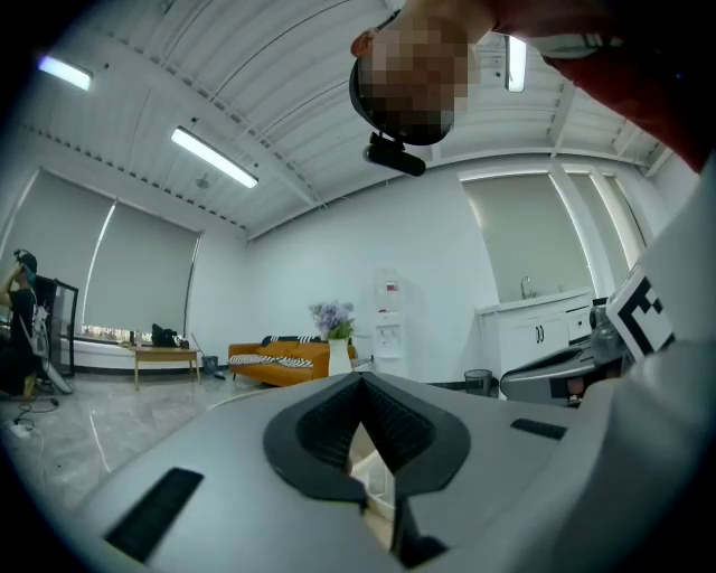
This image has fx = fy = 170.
How far back from the lens is pixel (410, 293), in metres?
1.83 m.
Which one's further back, pixel (290, 354) or pixel (483, 303)?
Pixel (290, 354).
Let me know whether pixel (219, 346) is farther from the camera than 4 m.
No.
Can you measure pixel (236, 347) to pixel (290, 354), in metres?
0.93 m.
What's the depth of pixel (370, 274) in this frame, in metres?
2.06 m.
What's the spatial distance between pixel (410, 293) and pixel (219, 346), in metres?
3.26 m.
In three-dimensional space, how far apart are pixel (483, 303) and pixel (370, 274), in metres?
1.30 m.
Pick the nearer of pixel (269, 297) and pixel (236, 347).
Pixel (236, 347).
